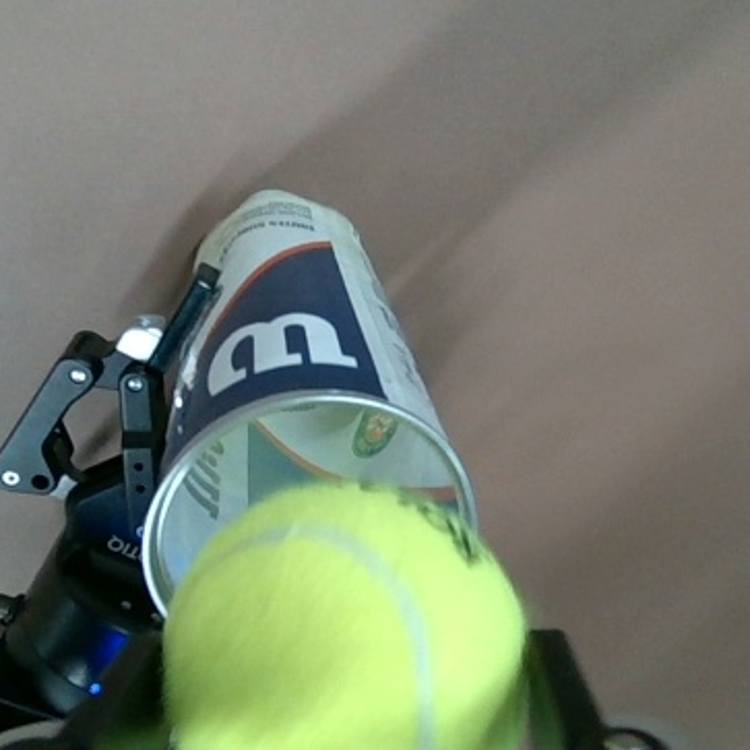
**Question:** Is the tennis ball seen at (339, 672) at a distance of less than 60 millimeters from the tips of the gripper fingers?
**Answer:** yes

